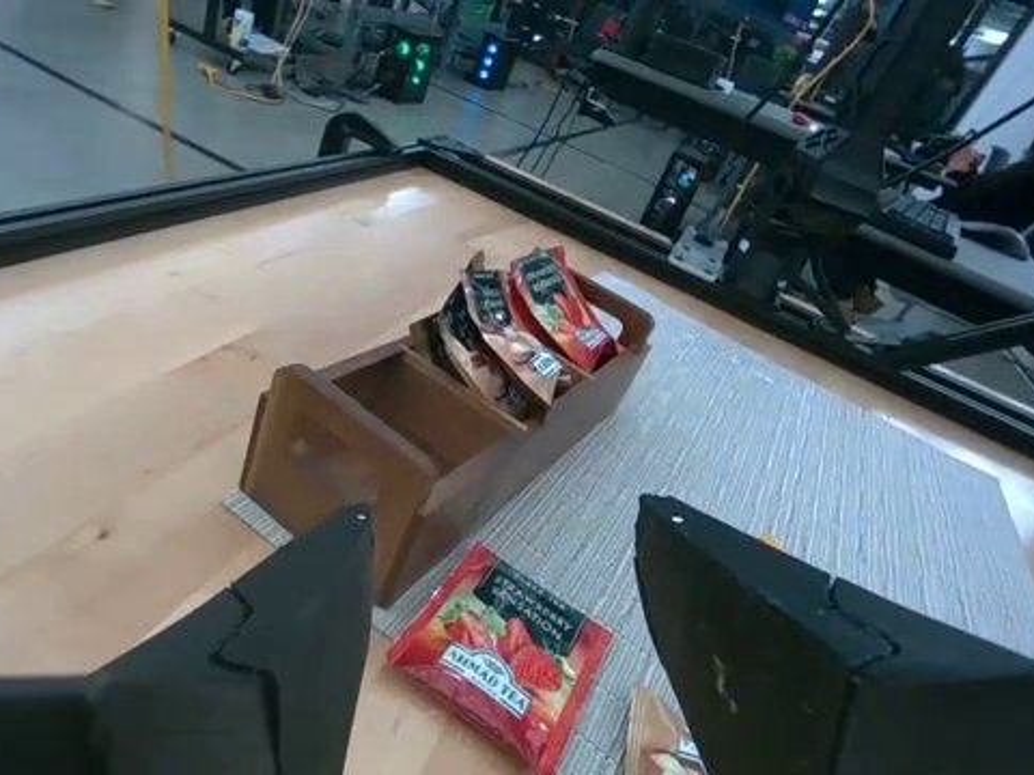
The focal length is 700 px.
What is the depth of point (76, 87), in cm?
311.8
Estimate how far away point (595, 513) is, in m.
0.349
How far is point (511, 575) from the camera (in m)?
0.287
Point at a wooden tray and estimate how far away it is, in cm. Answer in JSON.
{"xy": [451, 420], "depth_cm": 30.6}
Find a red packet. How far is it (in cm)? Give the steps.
Pixel: (494, 640)
Edges: (434, 598), (582, 709)
Size in the image = √((582 - 434)² + (709 - 598)²) = 185 px
Real size ≈ 6.5 cm
Depth = focal length · real size / size in the image = 700 · 6.5 / 185 = 24.6 cm
